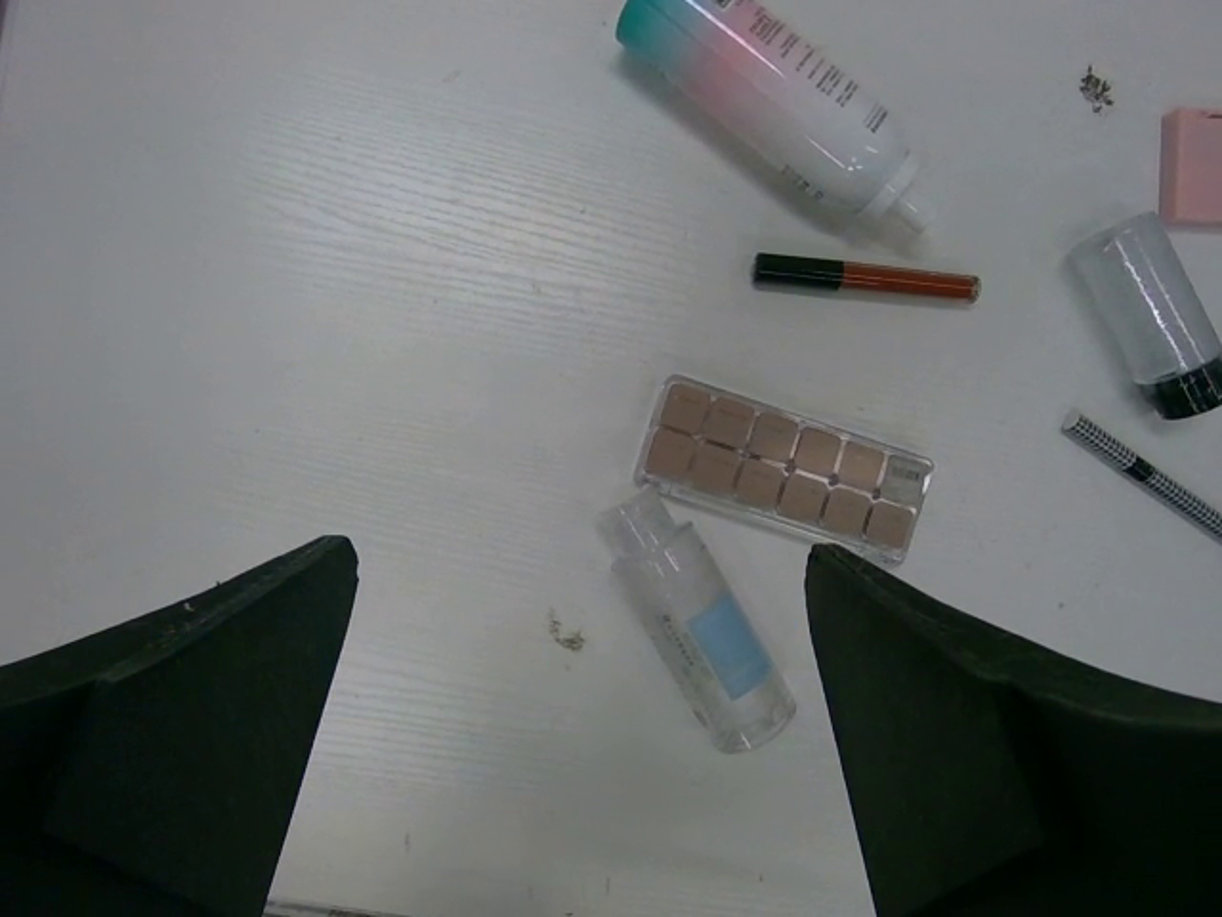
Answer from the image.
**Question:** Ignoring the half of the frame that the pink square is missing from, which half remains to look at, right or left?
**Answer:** right

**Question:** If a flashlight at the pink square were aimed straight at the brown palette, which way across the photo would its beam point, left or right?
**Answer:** left

